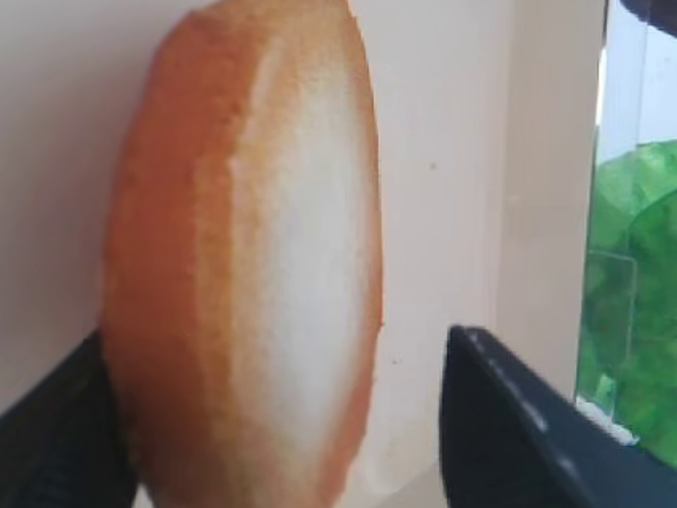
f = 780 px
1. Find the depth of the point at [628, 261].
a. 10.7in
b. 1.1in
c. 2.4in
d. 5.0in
a
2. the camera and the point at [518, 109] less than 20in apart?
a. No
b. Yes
b
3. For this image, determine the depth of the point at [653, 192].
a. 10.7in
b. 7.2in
a
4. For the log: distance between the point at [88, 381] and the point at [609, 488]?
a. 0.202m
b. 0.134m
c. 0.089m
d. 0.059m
d
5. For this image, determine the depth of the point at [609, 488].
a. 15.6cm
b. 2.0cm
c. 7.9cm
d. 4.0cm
c
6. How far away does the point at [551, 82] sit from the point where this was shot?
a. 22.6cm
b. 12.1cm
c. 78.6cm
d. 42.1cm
a
